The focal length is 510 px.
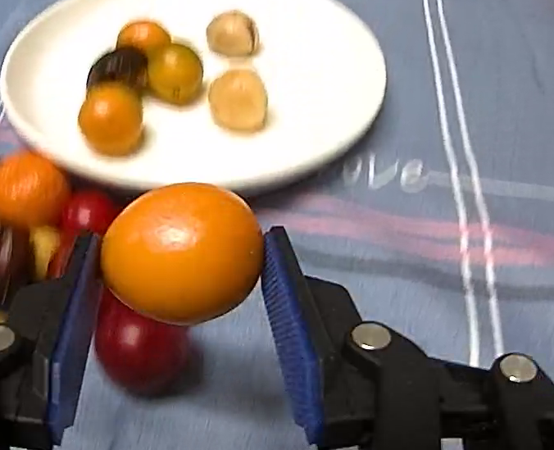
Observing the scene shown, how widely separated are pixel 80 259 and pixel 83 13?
32.1 cm

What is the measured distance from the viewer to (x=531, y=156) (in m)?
0.296

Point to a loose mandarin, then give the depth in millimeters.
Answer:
(29, 188), 226 millimeters

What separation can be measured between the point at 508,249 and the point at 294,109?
160 mm

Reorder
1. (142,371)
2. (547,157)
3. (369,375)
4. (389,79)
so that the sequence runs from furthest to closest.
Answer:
(389,79), (547,157), (142,371), (369,375)

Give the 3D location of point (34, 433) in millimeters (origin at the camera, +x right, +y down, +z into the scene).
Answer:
(-35, 34, 67)

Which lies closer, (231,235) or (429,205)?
(231,235)

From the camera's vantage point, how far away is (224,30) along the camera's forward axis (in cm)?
33.4

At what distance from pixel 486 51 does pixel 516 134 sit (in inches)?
3.97

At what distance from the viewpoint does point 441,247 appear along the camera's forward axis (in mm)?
253

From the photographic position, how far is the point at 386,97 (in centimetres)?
33.2

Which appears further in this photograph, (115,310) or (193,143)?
(193,143)

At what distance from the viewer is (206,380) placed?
0.207m

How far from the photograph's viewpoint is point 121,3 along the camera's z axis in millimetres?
367

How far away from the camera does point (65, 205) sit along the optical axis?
23.5 centimetres

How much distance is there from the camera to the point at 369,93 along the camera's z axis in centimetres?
30.1

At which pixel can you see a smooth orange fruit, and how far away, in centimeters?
[182,252], 10.0 centimeters

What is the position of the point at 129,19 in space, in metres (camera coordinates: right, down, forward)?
(-0.118, -0.165, 0.369)

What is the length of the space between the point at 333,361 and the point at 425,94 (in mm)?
292

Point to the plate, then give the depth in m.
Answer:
(324, 146), 0.262 m
